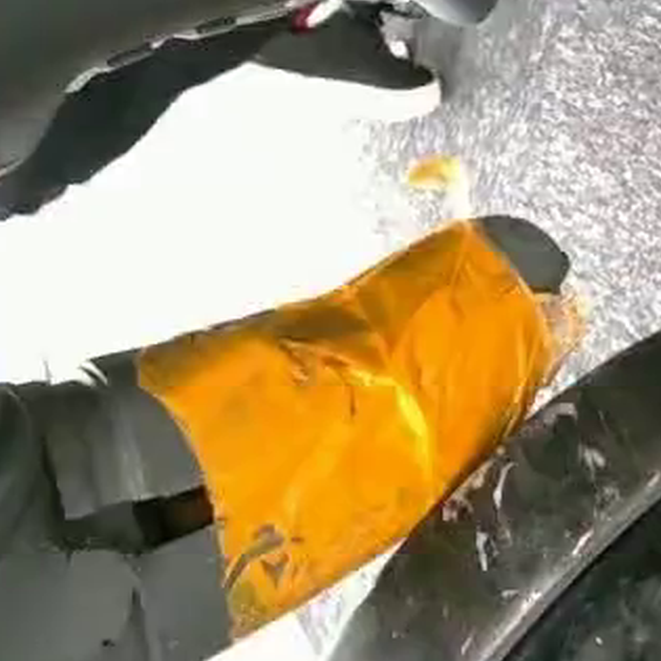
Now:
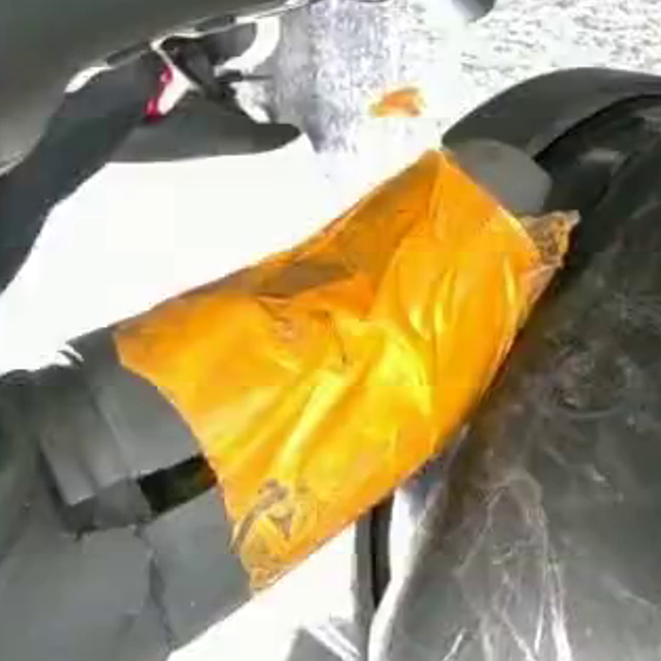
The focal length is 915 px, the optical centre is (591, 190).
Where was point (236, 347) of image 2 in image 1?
moved
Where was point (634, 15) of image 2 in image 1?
out of view
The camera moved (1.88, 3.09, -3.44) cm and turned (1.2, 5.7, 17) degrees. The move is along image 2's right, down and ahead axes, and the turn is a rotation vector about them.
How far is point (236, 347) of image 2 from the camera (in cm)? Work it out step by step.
Same point in image 1: it moved, so can't triangulate
Depth ~ 9.1 cm
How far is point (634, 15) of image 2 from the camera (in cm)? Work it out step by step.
Same point in image 1: out of view, so can't triangulate
Depth ~ 72.3 cm
